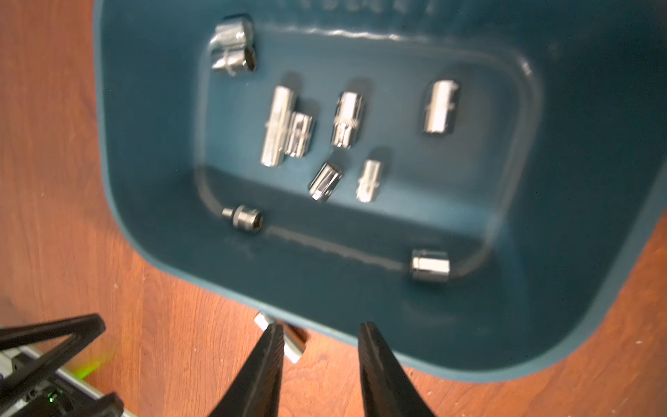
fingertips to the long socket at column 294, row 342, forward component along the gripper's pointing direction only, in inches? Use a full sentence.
To be level with the long socket at column 294, row 342, the gripper must still advance 2.4 inches.
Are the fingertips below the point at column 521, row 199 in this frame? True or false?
True.
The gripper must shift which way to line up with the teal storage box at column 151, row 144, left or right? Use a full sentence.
Horizontally, the teal storage box at column 151, row 144 is offset from the gripper to the left.
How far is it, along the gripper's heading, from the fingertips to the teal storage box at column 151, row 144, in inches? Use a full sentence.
Along the tool axis, the teal storage box at column 151, row 144 sits beyond the tool tip by 3.6 inches.
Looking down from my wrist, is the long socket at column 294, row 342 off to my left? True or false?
True.
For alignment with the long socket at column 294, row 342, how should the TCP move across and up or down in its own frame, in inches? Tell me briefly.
Move the gripper 1.0 inches left and 3.6 inches down.
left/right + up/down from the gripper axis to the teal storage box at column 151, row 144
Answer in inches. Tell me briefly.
Go 4.6 inches left and 2.1 inches up.
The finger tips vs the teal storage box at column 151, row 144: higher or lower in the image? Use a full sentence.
In the image, the finger tips appear lower than the teal storage box at column 151, row 144.
